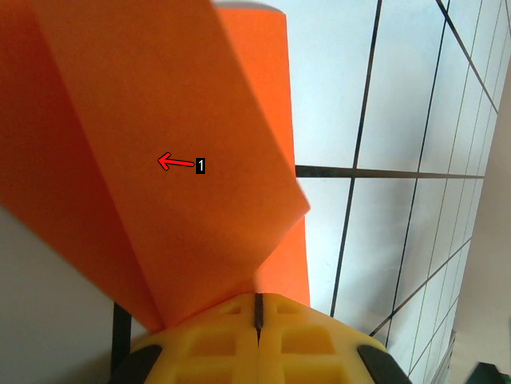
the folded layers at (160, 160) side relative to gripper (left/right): Left.
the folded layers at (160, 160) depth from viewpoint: 2.4 inches.
